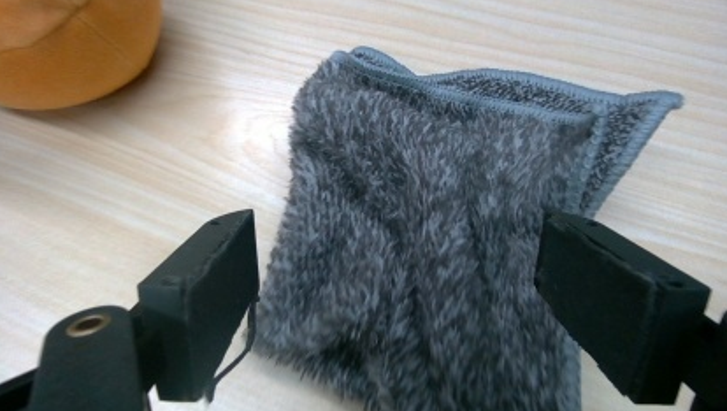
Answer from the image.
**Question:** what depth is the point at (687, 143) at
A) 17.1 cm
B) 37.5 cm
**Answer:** A

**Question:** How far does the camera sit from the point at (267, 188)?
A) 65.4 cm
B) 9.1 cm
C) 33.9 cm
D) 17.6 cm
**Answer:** D

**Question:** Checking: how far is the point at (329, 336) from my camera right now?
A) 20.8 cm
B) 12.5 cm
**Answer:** B

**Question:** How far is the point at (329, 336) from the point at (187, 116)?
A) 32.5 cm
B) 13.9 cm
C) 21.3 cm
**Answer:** B

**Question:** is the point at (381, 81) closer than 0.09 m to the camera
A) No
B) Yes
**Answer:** A

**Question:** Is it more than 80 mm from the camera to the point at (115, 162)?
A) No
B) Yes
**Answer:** B

